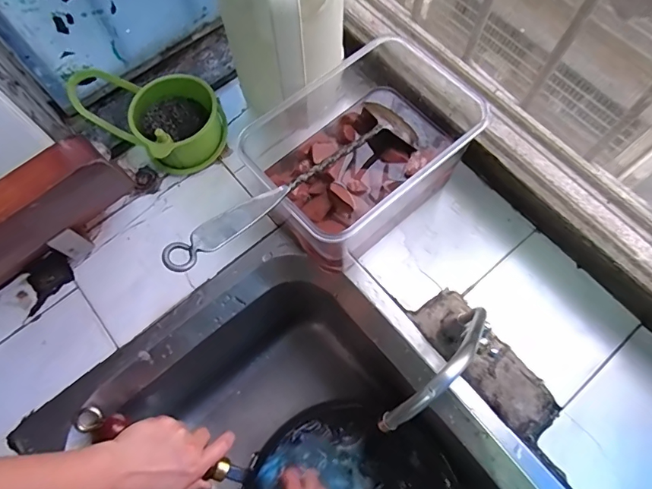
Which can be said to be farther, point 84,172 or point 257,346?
point 257,346

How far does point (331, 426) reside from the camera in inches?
23.36

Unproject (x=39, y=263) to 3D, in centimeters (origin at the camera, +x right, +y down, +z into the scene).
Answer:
(-34.3, 2.3, 52.7)

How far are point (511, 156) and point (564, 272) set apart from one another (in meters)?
0.153

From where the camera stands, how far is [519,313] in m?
0.493

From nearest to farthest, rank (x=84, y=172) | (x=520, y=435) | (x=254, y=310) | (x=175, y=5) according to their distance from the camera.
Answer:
(x=84, y=172) → (x=520, y=435) → (x=175, y=5) → (x=254, y=310)

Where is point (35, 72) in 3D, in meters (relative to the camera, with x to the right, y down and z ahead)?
(-0.336, -0.199, 0.509)

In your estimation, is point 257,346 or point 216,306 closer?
point 216,306

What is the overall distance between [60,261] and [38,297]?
0.046 meters

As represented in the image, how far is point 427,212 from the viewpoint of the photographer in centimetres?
53.1

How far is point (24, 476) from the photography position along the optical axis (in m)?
0.356

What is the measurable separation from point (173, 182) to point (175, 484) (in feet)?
1.124

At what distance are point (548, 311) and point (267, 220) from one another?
339mm

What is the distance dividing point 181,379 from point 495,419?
1.413 ft

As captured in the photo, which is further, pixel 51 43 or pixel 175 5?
pixel 175 5

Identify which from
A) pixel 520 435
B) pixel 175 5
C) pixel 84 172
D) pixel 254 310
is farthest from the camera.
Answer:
pixel 254 310

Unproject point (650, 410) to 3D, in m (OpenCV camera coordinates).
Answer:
(0.331, 0.170, 0.450)

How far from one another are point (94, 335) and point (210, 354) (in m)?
0.195

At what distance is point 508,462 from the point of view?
0.439 m

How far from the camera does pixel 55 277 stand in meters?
0.515

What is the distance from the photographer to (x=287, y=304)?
67.8 cm

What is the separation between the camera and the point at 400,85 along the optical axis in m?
0.510

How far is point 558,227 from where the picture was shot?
1.612ft
